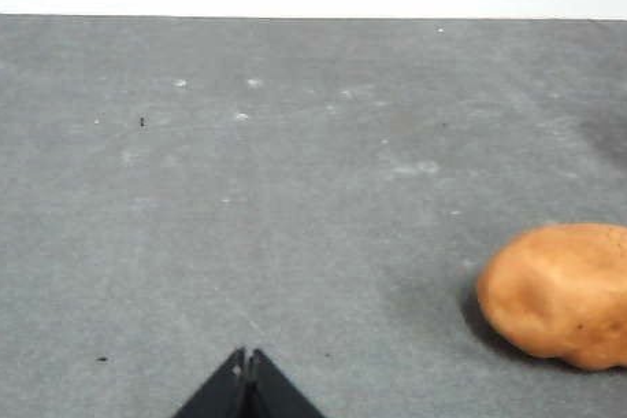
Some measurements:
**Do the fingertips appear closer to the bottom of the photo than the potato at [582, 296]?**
Yes.

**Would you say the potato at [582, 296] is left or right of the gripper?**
Right.

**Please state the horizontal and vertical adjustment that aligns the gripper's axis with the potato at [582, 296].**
5.2 in to the right / 1.3 in down.

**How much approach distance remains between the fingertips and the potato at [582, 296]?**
4.2 in.

